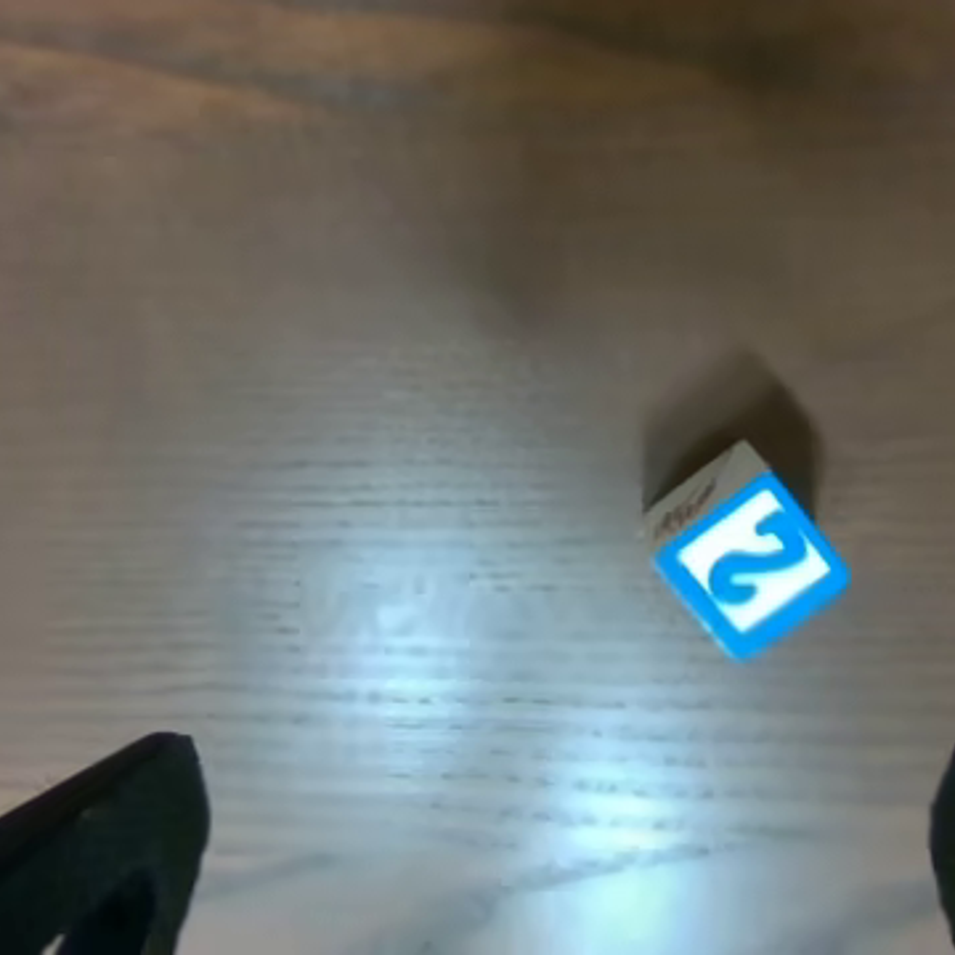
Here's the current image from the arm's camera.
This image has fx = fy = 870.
Q: Looking at this frame, should the TCP go left to align with the block @ (752, 569)? (yes/no)
A: No.
Q: How far does the arm still need to advance before the fingertips are even with the block @ (752, 569), in cm? Digits only.
A: 7.5
